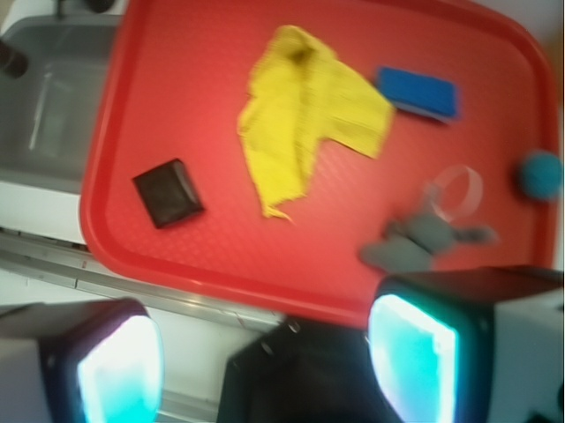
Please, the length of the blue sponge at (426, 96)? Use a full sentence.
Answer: At full length, the blue sponge at (426, 96) measures close to 6.8 centimeters.
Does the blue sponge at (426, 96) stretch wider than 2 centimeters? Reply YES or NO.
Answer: YES
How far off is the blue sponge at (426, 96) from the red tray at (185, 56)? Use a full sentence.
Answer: The straight-line distance between the red tray at (185, 56) and the blue sponge at (426, 96) is 21.0 centimeters.
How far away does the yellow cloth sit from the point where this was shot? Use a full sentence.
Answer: The depth of the yellow cloth is 22.1 centimeters.
